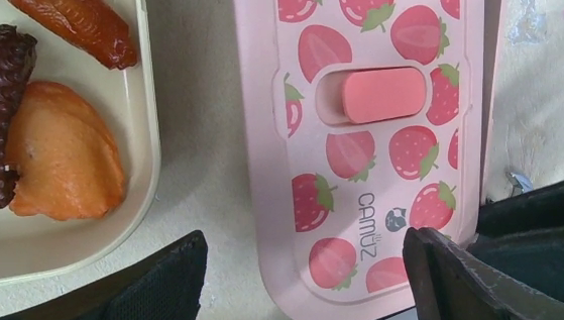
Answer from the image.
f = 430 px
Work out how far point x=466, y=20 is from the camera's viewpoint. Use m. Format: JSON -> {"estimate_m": 0.163}
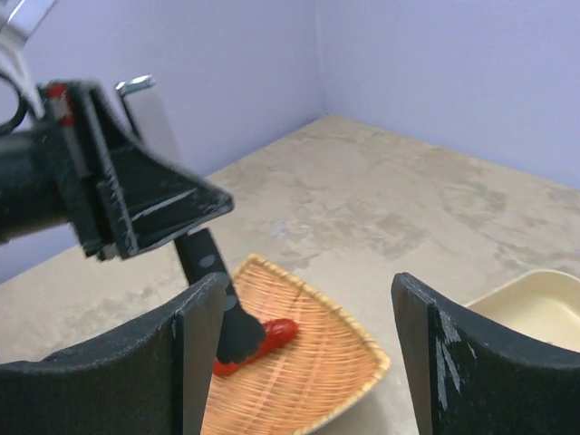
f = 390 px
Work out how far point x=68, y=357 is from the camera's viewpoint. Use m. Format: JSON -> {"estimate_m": 0.073}
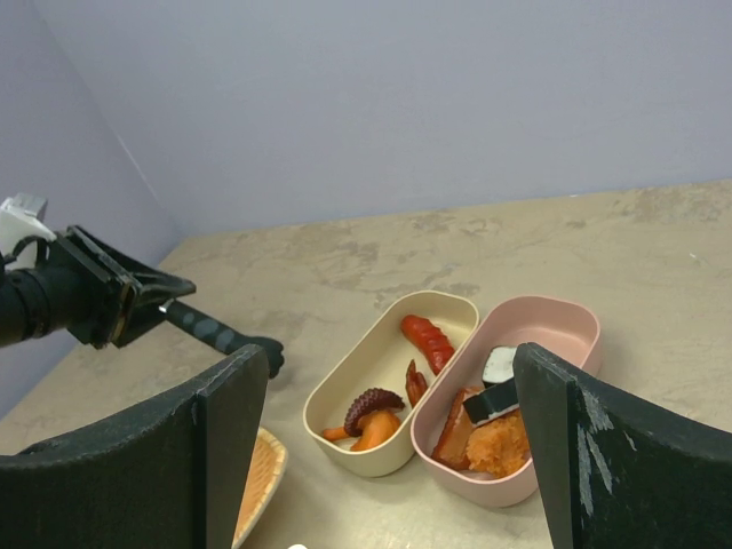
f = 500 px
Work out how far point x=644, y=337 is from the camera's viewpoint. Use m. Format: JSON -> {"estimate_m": 0.423}
